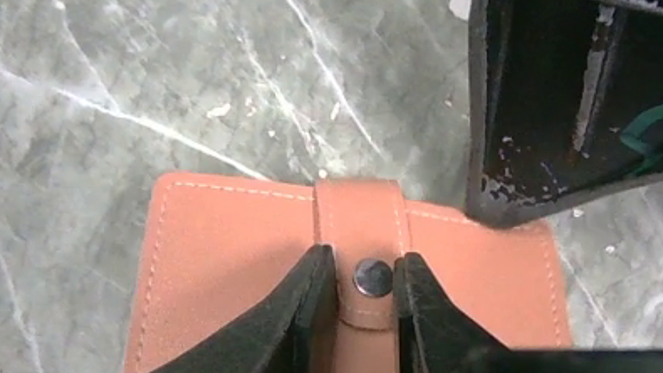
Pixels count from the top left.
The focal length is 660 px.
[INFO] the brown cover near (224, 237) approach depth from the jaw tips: 0.6cm.
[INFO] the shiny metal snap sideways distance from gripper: Left by 0.1cm.
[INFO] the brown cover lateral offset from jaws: Left by 3.6cm.
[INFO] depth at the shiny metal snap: 15.2cm.
